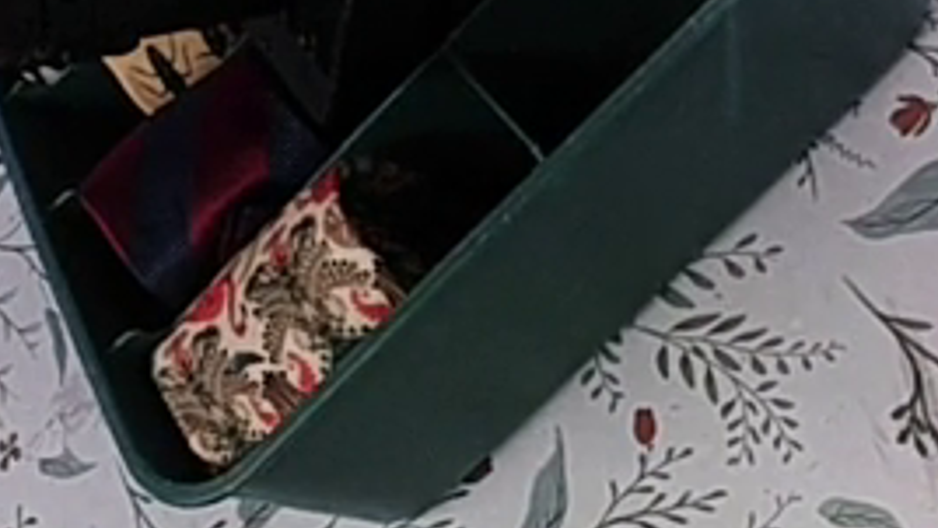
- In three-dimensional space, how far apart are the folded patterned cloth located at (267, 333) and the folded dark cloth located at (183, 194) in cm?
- 5.5 cm
